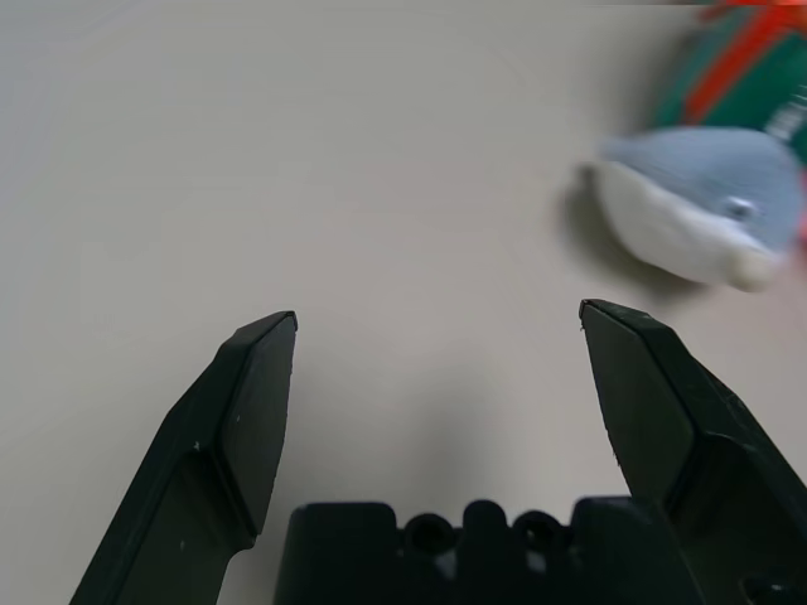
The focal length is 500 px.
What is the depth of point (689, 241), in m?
0.205
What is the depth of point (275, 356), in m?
0.108
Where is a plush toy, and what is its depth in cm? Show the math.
Location: (701, 201)
Opposite edges: (683, 276), (711, 128)
Apparent size = sqrt((711 - 683)^2 + (276 - 128)^2) = 151 px
Actual size ≈ 6.6 cm
Distance = focal length * actual size / apparent size = 500 * 6.6 / 151 = 21.9 cm
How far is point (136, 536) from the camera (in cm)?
6.4
